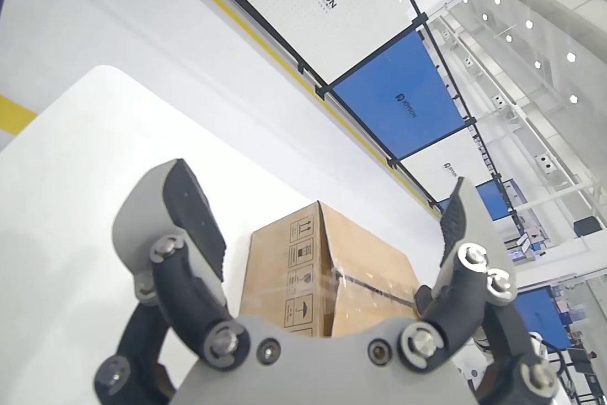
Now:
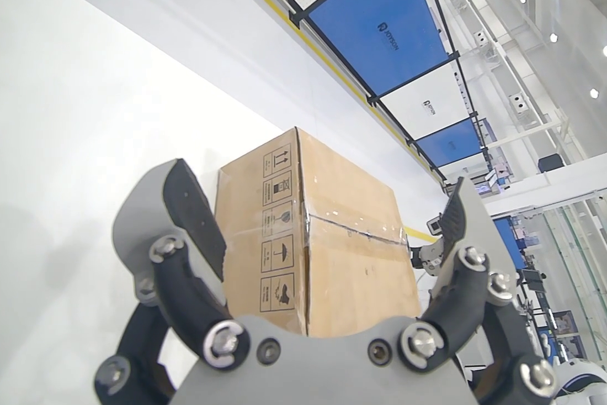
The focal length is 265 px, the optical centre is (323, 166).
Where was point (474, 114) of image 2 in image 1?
[497, 175]
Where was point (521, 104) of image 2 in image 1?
[549, 164]
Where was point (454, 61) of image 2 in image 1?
[471, 125]
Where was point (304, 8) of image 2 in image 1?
[329, 83]
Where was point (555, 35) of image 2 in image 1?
[575, 96]
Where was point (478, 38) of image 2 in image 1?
[496, 102]
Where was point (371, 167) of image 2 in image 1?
[394, 229]
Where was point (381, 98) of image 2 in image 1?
[401, 161]
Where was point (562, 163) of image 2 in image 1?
[600, 226]
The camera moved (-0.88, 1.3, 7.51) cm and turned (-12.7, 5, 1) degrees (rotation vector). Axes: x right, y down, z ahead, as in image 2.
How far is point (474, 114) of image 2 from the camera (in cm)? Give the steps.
Same point in image 1: (497, 175)
Lens distortion: small
Corrected for the turn = (497, 175) rotated by (12.7, -5, -1) degrees = (468, 114)
Parallax in x = 468 - 474 = -6 px, too small to triangulate
Depth ≈ 383.5 cm
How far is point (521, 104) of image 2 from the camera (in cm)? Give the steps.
Same point in image 1: (549, 164)
Lens distortion: too large to triangulate
Depth ≈ 532.3 cm
